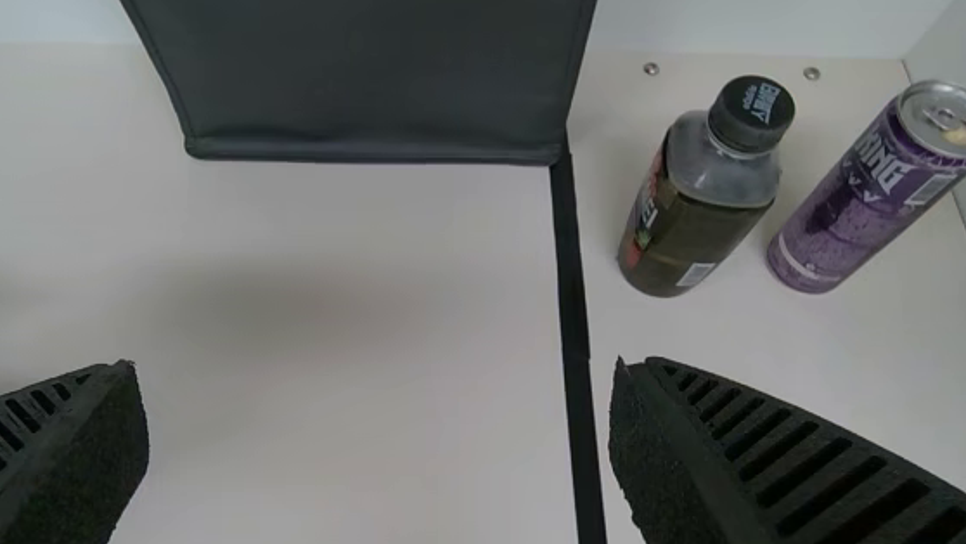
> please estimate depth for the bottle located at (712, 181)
~38.3 cm
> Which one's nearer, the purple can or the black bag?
The purple can
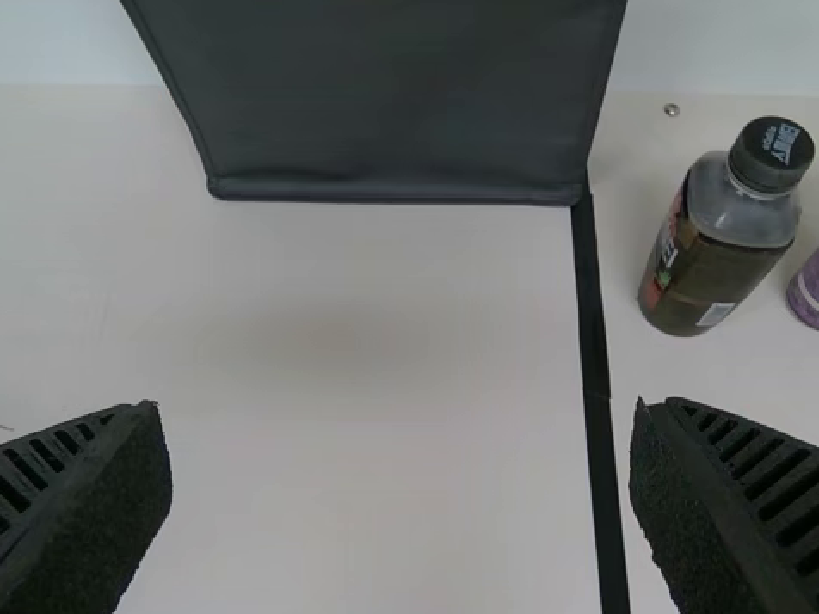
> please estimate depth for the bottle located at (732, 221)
~38.2 cm
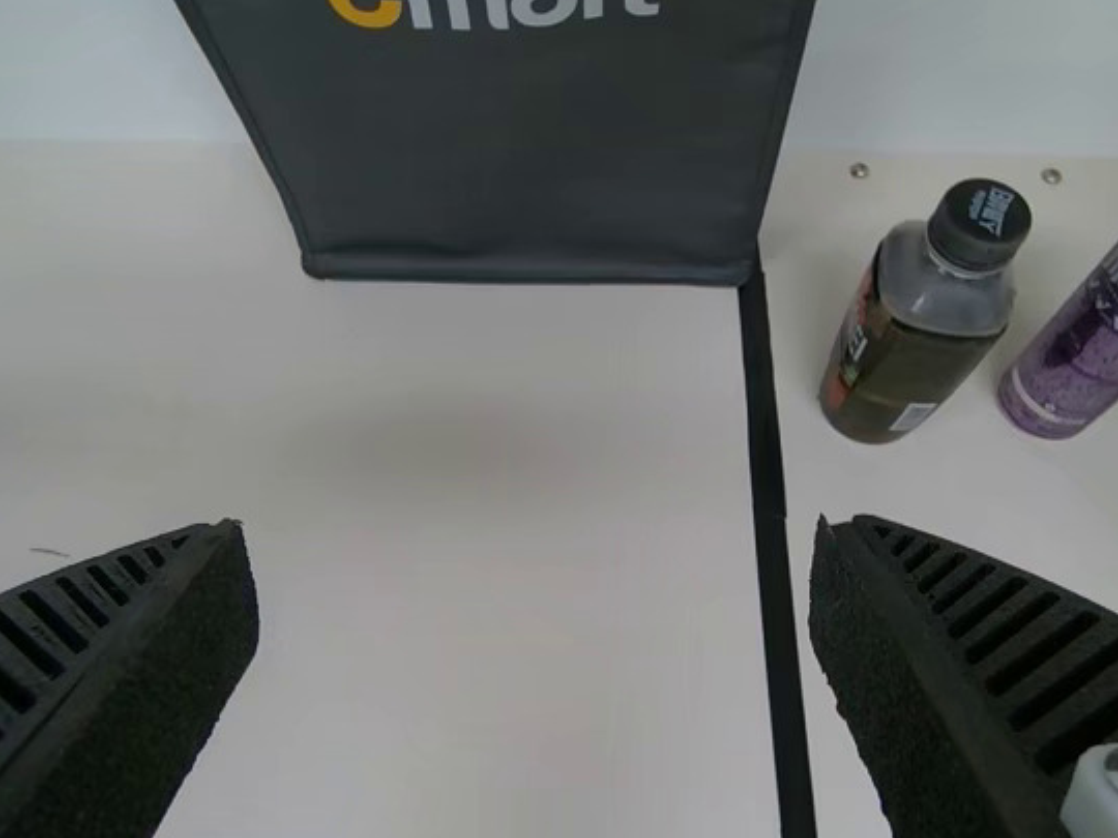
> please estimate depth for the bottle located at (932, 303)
~38.2 cm
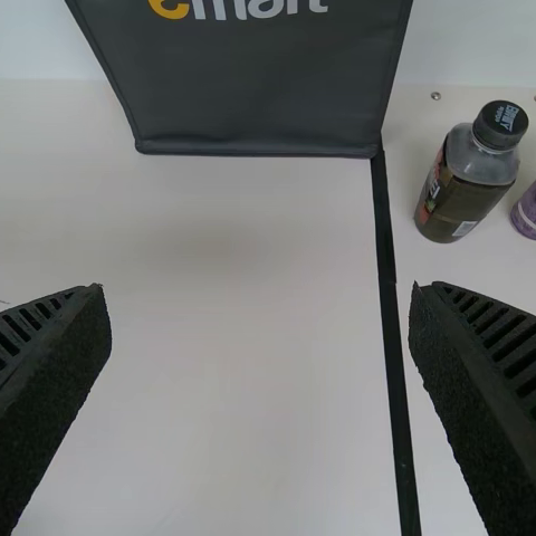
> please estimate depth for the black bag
~44.6 cm
